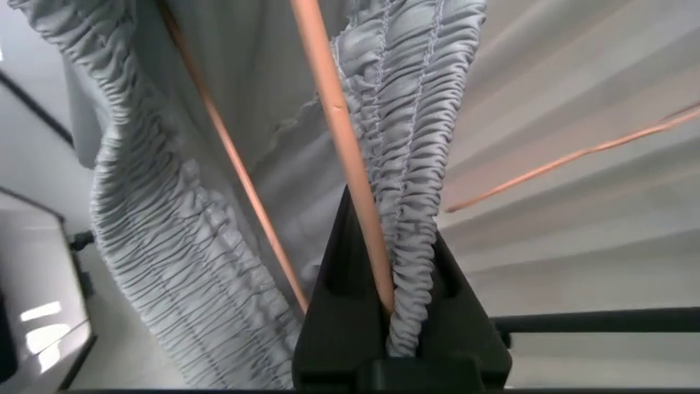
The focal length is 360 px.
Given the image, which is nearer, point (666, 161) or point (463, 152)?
point (666, 161)

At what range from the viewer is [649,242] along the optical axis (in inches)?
31.87

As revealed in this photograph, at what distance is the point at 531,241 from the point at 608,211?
8.85 inches

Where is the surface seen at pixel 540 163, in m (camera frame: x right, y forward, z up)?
(0.536, 0.958, 0.094)

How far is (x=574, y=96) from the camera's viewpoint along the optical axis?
0.889 metres

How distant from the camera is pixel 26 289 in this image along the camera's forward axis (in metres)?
0.607

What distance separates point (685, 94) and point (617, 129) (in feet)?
0.434

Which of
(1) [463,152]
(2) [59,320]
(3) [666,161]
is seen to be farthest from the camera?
(1) [463,152]

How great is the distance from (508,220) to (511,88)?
1.314 ft

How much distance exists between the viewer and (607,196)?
0.872m

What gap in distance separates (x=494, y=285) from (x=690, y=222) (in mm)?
559

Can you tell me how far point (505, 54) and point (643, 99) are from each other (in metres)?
0.368

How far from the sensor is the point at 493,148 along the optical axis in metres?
1.110

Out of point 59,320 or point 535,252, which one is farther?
point 535,252

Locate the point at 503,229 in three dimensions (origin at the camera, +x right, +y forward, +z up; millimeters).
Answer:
(503, 1115, -100)

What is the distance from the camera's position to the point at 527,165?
1020 mm

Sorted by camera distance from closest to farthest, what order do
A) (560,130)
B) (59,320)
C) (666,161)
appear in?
(59,320), (666,161), (560,130)

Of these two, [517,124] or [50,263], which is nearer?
[50,263]

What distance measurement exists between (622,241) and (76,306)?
1.194m

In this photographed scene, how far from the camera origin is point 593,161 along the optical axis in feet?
2.850

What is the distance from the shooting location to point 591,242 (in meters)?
0.910

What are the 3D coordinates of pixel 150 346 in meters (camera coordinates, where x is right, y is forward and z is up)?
(-0.492, 0.884, -0.375)

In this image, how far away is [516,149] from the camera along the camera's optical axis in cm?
104.6
